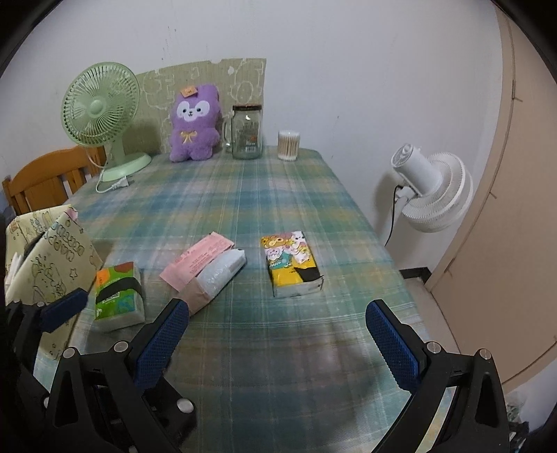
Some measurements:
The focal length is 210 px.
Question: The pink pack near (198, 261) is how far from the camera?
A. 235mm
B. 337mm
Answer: A.

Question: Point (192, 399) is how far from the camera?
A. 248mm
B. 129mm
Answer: B.

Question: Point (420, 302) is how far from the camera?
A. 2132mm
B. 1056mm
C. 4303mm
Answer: B.

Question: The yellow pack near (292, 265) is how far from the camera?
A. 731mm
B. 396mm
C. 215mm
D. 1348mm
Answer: C.

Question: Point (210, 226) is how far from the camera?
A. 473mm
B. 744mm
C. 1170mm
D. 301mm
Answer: D.

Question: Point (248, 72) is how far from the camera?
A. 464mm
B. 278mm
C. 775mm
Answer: A.

